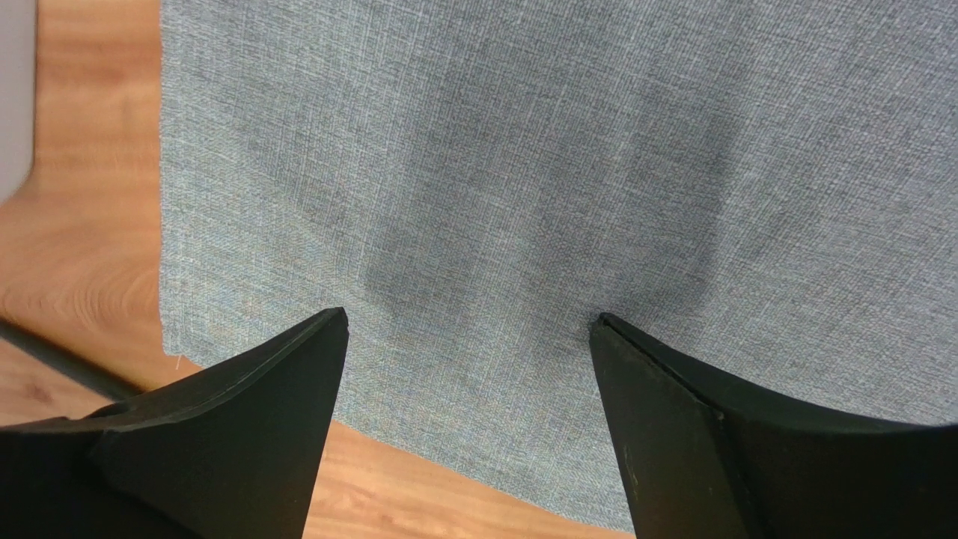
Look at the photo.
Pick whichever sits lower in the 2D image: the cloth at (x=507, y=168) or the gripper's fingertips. the gripper's fingertips
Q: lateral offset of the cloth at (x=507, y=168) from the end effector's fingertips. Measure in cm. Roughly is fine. right 1
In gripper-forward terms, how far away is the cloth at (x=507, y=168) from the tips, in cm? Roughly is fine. 3
